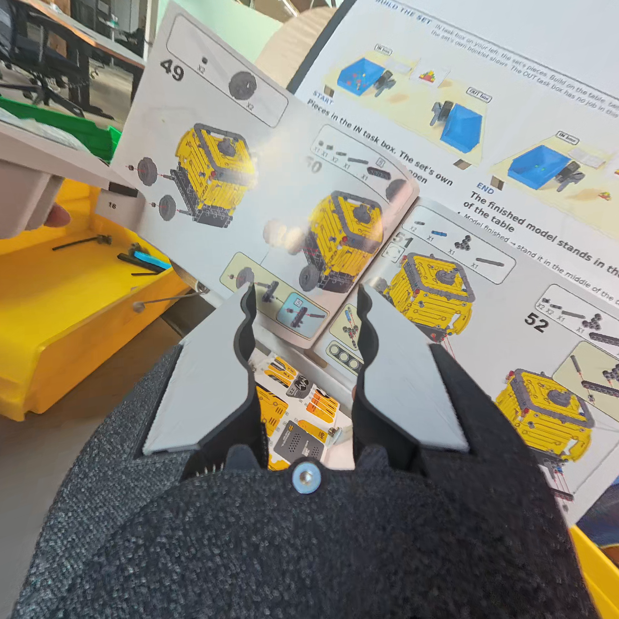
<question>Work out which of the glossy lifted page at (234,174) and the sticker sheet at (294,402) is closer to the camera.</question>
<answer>the glossy lifted page</answer>
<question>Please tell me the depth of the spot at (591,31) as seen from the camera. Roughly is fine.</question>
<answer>0.16 m</answer>
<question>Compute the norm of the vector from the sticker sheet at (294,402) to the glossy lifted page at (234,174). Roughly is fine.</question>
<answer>0.27 m</answer>
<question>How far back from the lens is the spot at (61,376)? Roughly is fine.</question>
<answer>0.22 m</answer>
